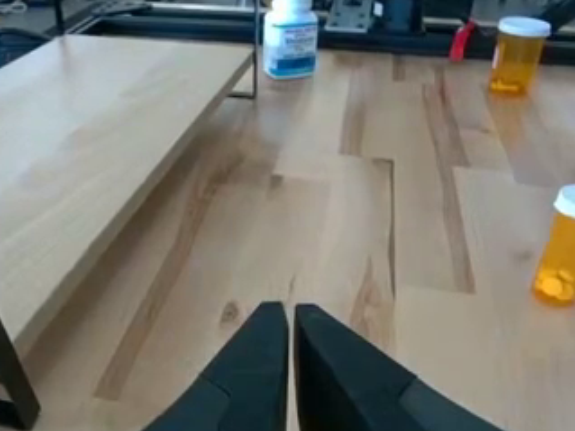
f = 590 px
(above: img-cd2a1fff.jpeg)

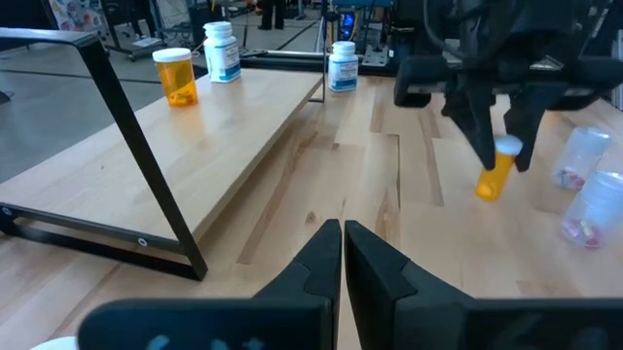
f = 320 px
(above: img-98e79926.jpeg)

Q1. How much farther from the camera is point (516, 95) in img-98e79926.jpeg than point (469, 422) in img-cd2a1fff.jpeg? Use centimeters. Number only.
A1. 23.1

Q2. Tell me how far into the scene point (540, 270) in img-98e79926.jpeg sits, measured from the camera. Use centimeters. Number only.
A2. 30.2

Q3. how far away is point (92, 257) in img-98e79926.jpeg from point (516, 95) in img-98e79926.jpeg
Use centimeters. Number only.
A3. 43.9

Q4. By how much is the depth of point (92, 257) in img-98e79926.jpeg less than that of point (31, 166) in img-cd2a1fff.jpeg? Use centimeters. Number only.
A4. 7.6

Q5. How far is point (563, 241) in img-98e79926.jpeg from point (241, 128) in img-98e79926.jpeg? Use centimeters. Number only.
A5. 39.2

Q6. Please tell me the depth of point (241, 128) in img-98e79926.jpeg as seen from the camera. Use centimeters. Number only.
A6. 41.6

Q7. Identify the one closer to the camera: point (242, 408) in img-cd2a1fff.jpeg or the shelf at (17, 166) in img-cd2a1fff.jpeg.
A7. point (242, 408) in img-cd2a1fff.jpeg

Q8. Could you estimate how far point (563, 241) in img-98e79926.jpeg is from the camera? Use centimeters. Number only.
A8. 32.9

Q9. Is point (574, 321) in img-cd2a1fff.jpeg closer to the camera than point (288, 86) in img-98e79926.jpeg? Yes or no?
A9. yes

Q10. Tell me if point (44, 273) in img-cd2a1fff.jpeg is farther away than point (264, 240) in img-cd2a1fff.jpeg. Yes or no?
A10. no

